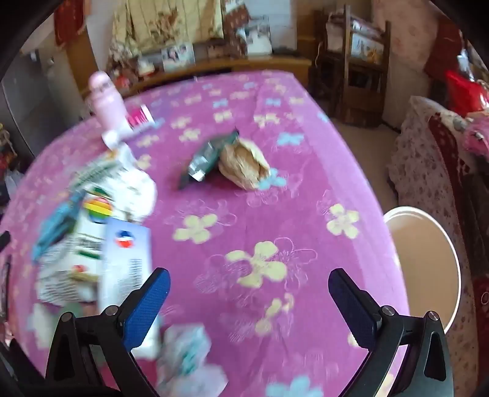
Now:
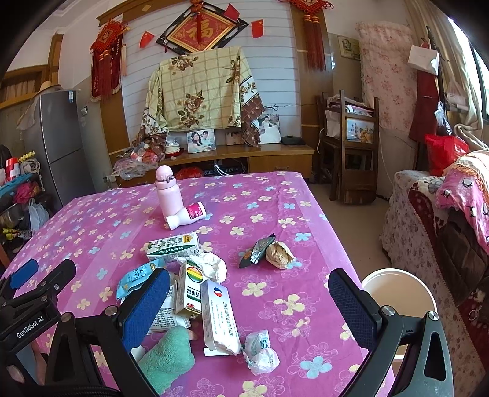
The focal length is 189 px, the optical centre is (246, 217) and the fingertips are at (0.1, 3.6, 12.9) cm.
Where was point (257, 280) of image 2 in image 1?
[201, 210]
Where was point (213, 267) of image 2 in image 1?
[136, 193]
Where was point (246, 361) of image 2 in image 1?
[159, 382]
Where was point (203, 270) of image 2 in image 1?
[116, 201]
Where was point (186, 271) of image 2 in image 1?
[83, 207]
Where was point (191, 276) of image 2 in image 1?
[92, 213]
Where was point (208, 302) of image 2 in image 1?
[104, 261]
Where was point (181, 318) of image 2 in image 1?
[84, 286]
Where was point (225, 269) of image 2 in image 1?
[153, 195]
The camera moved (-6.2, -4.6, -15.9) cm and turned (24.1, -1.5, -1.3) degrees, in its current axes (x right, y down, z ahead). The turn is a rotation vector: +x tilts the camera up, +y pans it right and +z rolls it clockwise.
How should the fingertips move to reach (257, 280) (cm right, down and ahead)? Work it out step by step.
Same point in image 1: (201, 210)
Lens distortion: small
Corrected for the turn = (201, 210) rotated by (-24.1, 1.5, 1.3) degrees = (202, 292)
Disparity in x = 202 - 257 = -55 px
Pixels from centre = 202 - 246 = -44 px
Depth = (focal length · move right - pixels from centre · move ahead) / disparity = (189 · (-6.2) - (-44) · (-15.9)) / (-55) = (-1171.8 - 699.6) / (-55) = -1871.4 / (-55) = 34.0 cm
Right of the camera ≈ 2.0 cm
Down from the camera ≈ 11.9 cm
From the fingertips = (right, down, depth) - fingertips = (2.0, 11.9, 34.0) - (0.1, 3.6, 12.9) = (1.9, 8.3, 21.1) cm
Between the fingers? no
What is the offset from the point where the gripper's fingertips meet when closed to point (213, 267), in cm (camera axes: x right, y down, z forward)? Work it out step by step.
Same point in image 1: (136, 193)
Lens distortion: too large to triangulate
Depth by eye ≈ 34.3 cm
Right of the camera ≈ -6.3 cm
Down from the camera ≈ 9.4 cm
From the fingertips = (right, down, depth) - fingertips = (-6.3, 9.4, 34.3) - (0.1, 3.6, 12.9) = (-6.4, 5.8, 21.4) cm
Between the fingers? no
